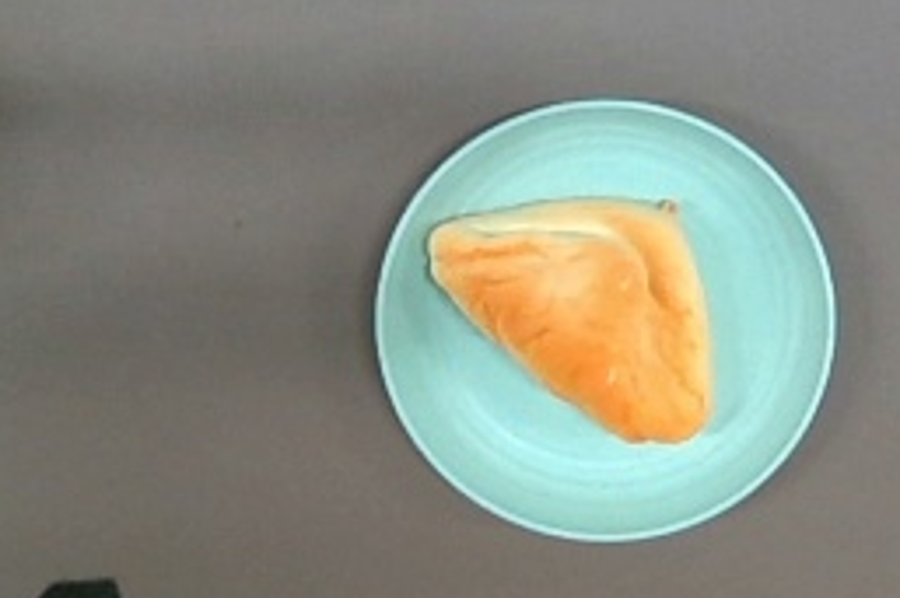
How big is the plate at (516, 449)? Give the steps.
Real span ≈ 20.1 cm
Opposite edges: (376, 321), (835, 321)
Span in the image = 835 - 376 = 459 px
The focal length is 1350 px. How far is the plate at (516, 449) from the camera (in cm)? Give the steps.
Distance = focal length × real span / span in the image = 1350 × 20.1 / 459 = 59.1 cm
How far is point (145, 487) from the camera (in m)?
0.62
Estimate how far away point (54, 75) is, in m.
0.59
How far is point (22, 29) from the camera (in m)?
0.59
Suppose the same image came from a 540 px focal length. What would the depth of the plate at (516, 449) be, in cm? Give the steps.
Distance = focal length × real span / span in the image = 540 × 20.1 / 459 = 23.6 cm
